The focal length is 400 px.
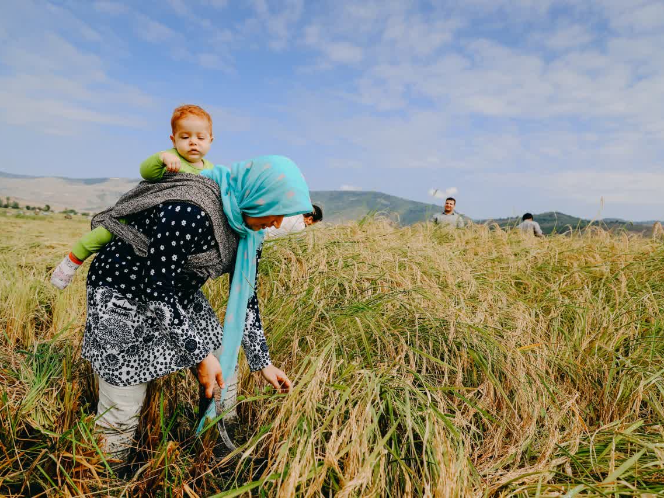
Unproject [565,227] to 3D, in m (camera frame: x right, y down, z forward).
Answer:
(2.60, -0.23, 4.56)

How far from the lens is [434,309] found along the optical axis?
2.09 meters

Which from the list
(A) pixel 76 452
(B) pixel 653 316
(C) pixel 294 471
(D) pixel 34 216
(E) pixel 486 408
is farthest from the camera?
(D) pixel 34 216

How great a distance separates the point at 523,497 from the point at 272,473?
808mm

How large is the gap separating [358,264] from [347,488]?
1.55 metres

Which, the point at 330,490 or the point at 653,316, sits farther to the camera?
the point at 653,316

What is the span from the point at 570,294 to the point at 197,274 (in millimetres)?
2557

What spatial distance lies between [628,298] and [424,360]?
1.61 meters

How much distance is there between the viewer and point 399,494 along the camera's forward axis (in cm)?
131

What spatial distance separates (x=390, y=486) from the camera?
51.7 inches

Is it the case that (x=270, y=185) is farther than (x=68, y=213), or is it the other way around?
(x=68, y=213)

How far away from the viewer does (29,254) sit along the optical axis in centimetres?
445

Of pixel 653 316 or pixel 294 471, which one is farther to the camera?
pixel 653 316

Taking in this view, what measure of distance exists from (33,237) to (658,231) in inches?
312

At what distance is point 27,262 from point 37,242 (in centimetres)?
156

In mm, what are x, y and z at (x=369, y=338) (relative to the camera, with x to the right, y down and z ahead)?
(178, 423, 1909)

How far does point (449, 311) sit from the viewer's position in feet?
6.62

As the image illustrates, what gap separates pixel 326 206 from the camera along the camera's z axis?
418cm

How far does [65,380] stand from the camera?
1.65 metres

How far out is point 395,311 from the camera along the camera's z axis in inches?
82.0

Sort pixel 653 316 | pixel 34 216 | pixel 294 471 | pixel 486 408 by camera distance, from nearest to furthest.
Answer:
pixel 294 471 < pixel 486 408 < pixel 653 316 < pixel 34 216

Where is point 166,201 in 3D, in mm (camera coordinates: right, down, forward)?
(-506, -146, 1228)

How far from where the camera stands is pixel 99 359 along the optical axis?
52.2 inches
